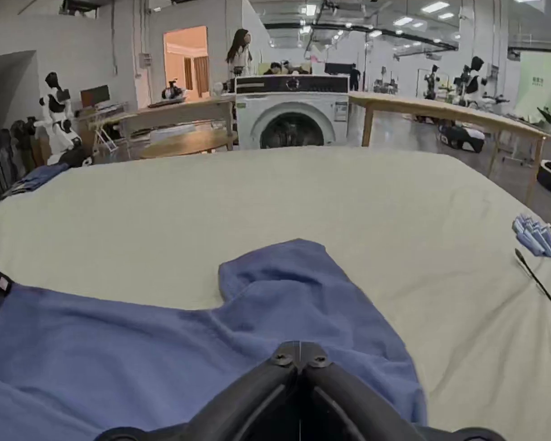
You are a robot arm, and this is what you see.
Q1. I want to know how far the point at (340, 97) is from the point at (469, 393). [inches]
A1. 51.8 in

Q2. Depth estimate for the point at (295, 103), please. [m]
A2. 1.223 m

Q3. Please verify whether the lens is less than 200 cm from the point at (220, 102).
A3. yes

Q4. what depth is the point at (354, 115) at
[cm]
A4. 129.5 cm

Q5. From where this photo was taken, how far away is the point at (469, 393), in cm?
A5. 16.0 cm

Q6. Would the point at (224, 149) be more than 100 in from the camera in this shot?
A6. no

